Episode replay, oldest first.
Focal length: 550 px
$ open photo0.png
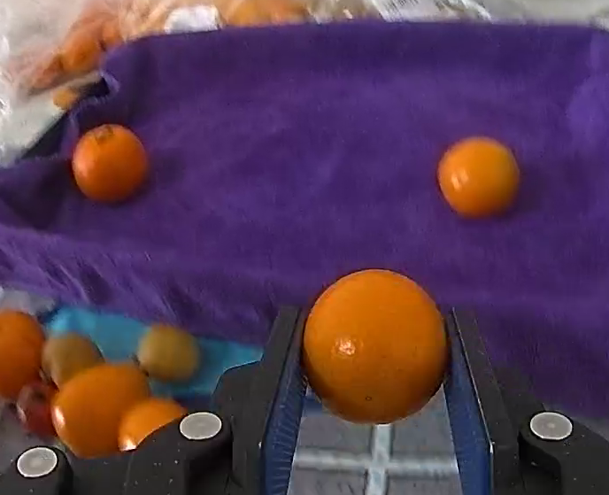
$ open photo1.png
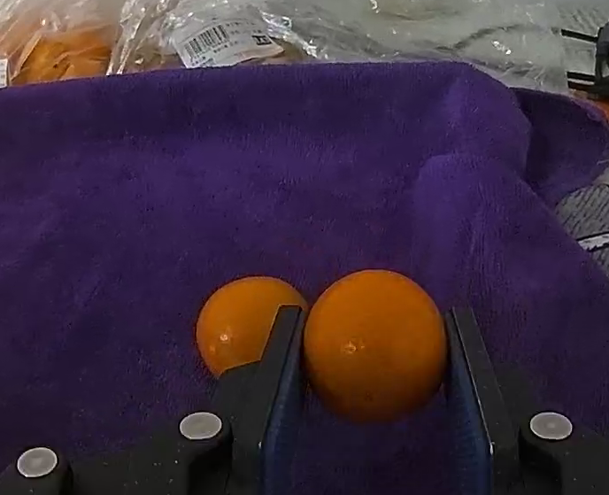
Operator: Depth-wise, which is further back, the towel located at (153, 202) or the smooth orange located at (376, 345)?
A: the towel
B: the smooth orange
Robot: A
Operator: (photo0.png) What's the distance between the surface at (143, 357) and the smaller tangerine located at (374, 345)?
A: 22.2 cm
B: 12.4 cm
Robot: B
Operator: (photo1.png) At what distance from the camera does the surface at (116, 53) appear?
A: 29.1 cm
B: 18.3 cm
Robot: A
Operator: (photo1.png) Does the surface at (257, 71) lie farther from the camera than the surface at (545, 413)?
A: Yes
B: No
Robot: A
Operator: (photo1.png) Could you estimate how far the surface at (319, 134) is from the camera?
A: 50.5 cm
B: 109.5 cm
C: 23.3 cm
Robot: C
